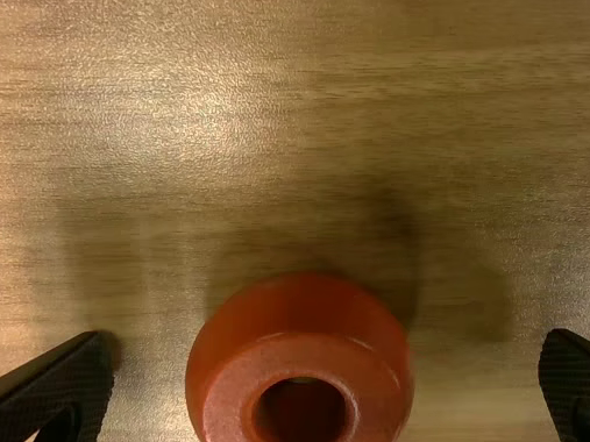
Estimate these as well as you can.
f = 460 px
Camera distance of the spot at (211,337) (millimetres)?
It's 81 millimetres away.
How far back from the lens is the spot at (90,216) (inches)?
The camera is 3 inches from the spot at (90,216).
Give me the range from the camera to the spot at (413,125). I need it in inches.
Close to 3 inches.
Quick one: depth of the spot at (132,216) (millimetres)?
Roughly 88 millimetres from the viewpoint.
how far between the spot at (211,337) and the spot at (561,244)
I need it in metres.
Best guess: 0.07 metres.
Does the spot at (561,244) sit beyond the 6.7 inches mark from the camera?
nope
